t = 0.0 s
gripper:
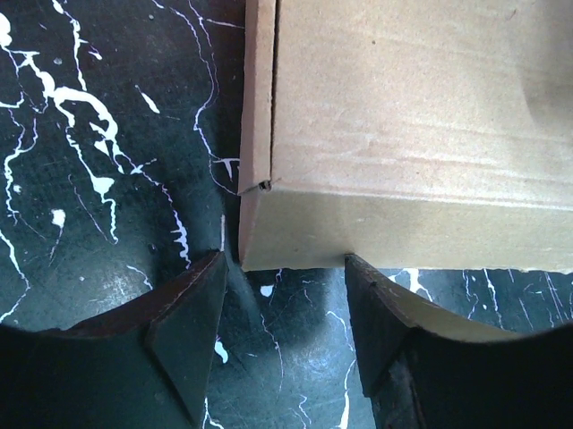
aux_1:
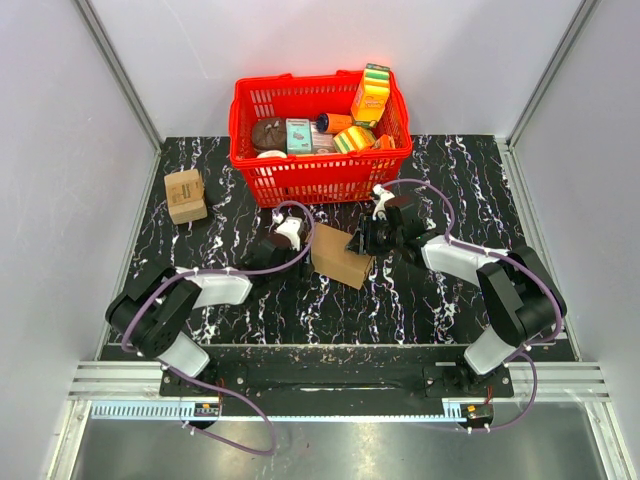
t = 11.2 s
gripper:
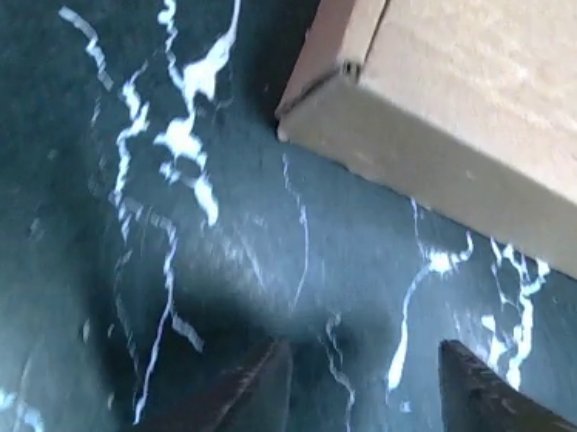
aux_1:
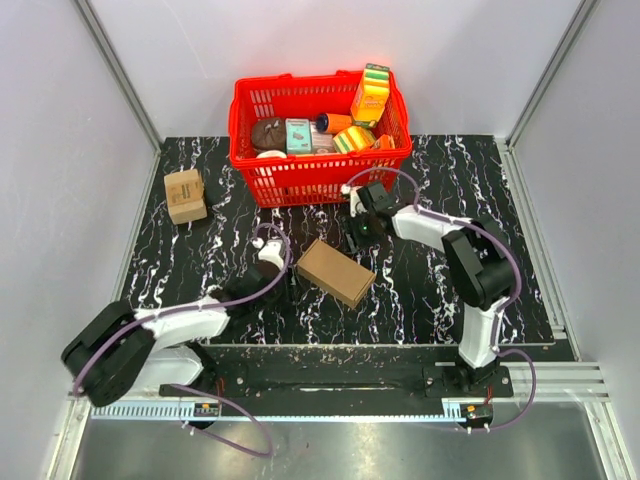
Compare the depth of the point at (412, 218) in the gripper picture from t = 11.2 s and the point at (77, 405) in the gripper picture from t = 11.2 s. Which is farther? the point at (412, 218) in the gripper picture from t = 11.2 s
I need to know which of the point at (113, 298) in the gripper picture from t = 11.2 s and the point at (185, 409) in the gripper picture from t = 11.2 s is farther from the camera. the point at (113, 298) in the gripper picture from t = 11.2 s
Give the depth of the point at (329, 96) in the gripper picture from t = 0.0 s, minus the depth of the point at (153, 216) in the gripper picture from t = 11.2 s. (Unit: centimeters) -4.2 centimeters
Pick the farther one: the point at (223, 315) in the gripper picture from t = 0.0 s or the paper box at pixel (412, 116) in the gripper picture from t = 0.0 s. the point at (223, 315) in the gripper picture from t = 0.0 s
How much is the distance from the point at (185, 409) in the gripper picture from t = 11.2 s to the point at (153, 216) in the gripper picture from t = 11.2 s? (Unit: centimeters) 6.6 centimeters
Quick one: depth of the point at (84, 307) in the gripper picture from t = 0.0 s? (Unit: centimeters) 14.0 centimeters
